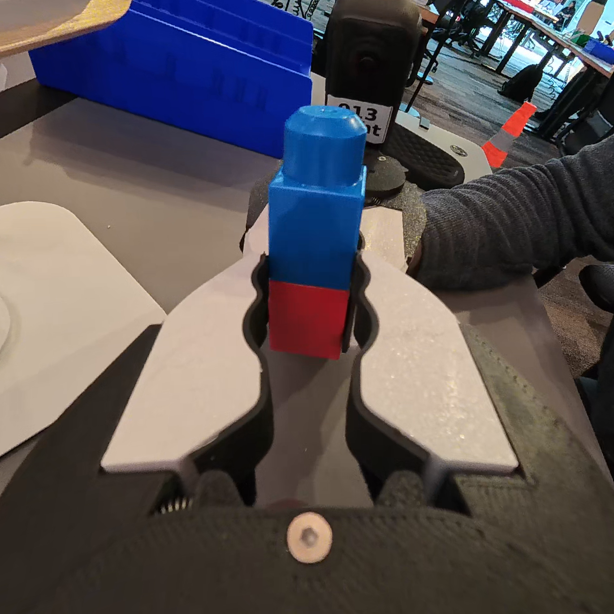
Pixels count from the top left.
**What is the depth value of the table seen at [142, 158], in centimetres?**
34.9 centimetres.

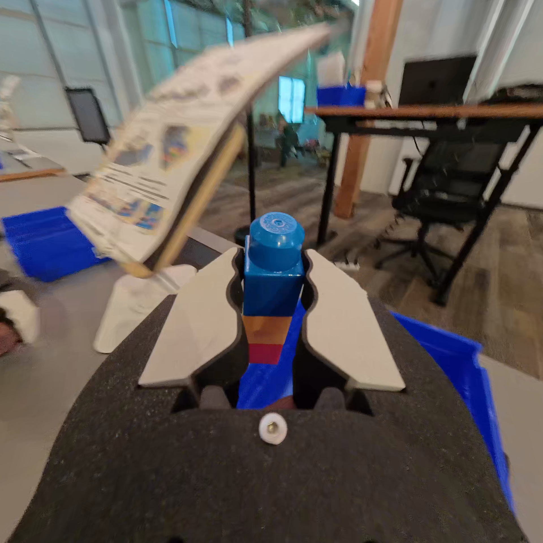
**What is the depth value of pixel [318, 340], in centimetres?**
7.3 centimetres.

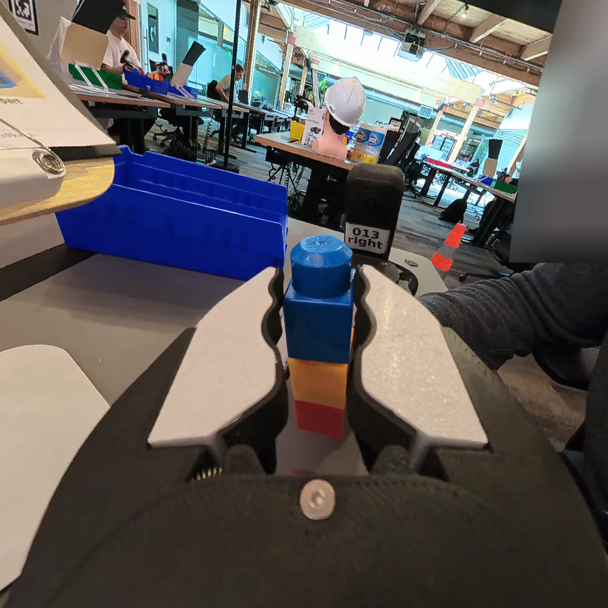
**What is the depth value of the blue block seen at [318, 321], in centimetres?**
12.9 centimetres.

